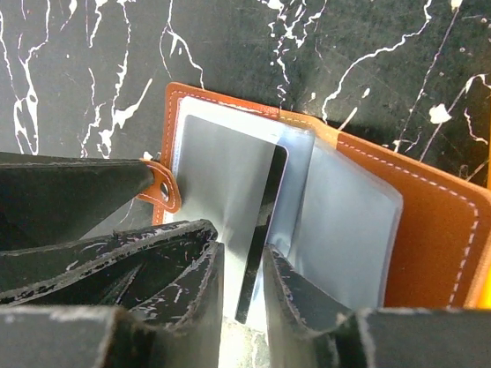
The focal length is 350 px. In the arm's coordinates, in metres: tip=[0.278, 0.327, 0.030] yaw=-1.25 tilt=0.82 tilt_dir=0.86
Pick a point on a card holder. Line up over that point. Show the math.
Card holder: at (451, 221)
Where the gripper would land: (250, 250)
Gap right in the image ≈ 0.075 m
Gap up in the image ≈ 0.026 m
Image right, in the arm's axes = (cos(yaw), sin(yaw)) = (cos(-1.25), sin(-1.25)) = (0.315, -0.949)
Image up, in the arm's axes = (-sin(yaw), cos(yaw)) = (0.949, 0.315)
Move = gap right * image right + gap up * image up = 0.075 * (0.315, -0.949) + 0.026 * (0.949, 0.315) = (0.048, -0.063) m
Target = tip + move = (0.278, 0.327) + (0.048, -0.063) = (0.326, 0.264) m
Length of the move = sqrt(0.048^2 + (-0.063)^2) = 0.079 m
Already lined up (within 0.02 m)? 0.079 >= 0.02, so no
